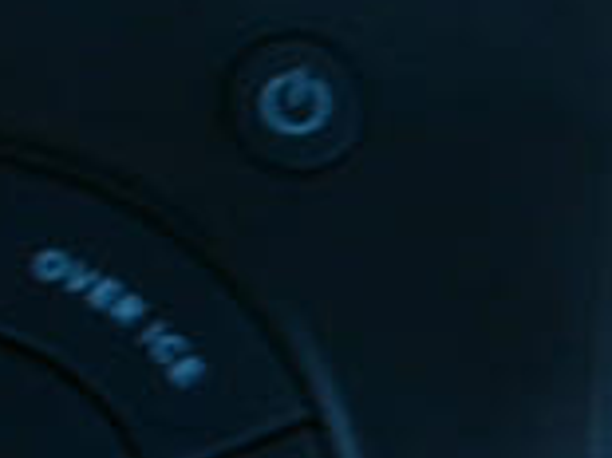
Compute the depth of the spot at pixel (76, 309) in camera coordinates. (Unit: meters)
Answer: 0.097 meters or so.
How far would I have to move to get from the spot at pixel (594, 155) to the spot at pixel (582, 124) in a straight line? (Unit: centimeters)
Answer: roughly 0.3 centimeters
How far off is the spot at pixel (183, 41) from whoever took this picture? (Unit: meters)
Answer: Maybe 0.103 meters.
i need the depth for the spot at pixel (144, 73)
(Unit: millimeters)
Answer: 102 millimeters.
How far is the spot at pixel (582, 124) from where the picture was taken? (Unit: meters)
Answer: It's 0.106 meters away.
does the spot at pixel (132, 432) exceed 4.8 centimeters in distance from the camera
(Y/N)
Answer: Y
